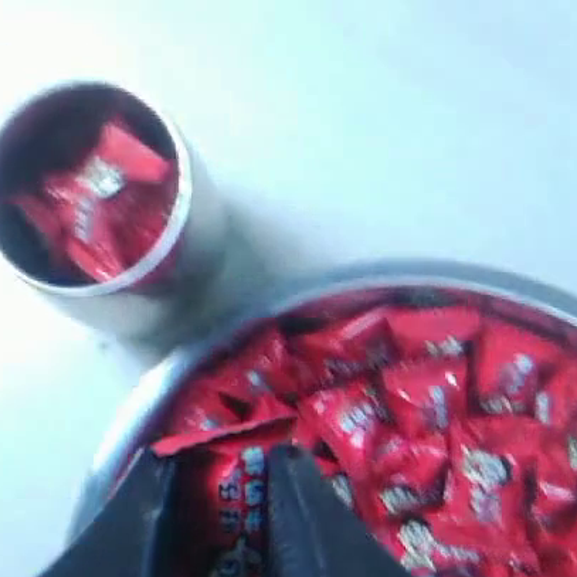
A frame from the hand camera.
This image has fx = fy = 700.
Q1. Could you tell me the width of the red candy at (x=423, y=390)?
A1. 0.026m

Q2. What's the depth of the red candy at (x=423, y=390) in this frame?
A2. 0.238m

